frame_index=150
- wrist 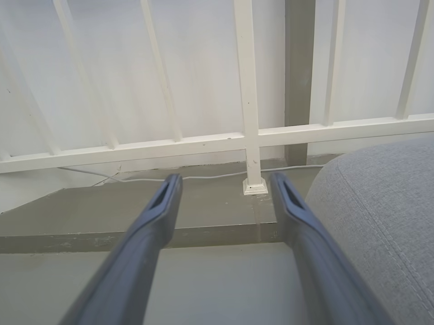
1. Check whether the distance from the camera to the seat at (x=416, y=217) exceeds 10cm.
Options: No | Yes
Yes
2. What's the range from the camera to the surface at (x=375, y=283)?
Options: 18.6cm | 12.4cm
18.6cm
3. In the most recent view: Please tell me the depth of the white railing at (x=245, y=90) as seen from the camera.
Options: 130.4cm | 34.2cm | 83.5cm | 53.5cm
53.5cm
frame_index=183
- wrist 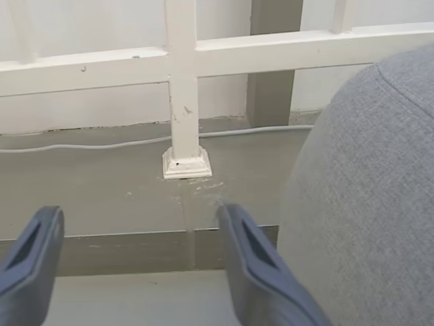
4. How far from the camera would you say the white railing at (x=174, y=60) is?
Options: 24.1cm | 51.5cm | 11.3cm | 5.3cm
51.5cm
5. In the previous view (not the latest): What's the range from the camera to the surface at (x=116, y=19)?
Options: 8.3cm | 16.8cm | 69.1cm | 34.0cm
69.1cm
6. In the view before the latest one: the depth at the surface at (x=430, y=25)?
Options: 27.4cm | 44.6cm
44.6cm
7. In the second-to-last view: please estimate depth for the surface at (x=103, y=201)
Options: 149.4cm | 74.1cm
74.1cm
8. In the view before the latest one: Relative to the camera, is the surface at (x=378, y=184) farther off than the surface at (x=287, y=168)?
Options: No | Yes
No
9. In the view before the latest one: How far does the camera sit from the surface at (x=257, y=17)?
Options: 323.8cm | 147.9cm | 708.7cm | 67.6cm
67.6cm
